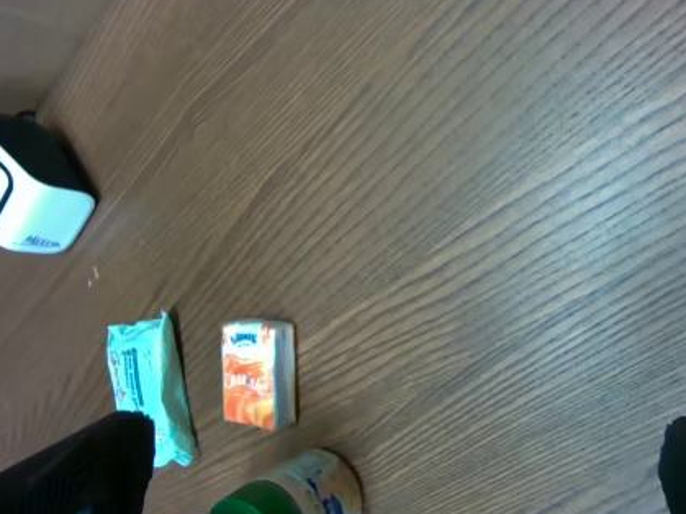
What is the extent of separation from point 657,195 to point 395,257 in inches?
6.41

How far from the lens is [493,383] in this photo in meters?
0.32

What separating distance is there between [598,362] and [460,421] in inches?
3.75

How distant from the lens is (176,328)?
489mm

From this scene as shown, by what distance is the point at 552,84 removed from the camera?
0.29 m

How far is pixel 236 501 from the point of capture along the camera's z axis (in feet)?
1.08

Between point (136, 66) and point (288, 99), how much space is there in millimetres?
188

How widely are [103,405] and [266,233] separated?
280 millimetres

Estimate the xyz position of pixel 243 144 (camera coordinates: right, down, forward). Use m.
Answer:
(-0.077, -0.089, 0.430)

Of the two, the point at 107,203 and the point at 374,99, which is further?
the point at 107,203

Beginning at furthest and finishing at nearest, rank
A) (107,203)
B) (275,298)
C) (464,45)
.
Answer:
(107,203), (275,298), (464,45)

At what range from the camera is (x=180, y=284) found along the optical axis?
48.2 centimetres

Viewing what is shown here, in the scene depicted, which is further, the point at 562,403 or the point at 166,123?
the point at 166,123

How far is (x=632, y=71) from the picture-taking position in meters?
0.26

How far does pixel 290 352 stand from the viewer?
0.40m

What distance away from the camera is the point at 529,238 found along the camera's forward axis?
0.978ft

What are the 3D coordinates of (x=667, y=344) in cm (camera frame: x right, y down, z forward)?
(16.8, 4.6, 25.8)

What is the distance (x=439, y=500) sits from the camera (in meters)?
0.34

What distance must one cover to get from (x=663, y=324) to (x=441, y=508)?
18.4cm

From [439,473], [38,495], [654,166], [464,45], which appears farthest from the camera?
[439,473]

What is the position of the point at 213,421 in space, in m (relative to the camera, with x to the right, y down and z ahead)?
(-0.107, 0.139, 0.467)

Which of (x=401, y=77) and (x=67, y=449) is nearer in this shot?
(x=67, y=449)

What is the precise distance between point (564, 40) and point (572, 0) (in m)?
0.02
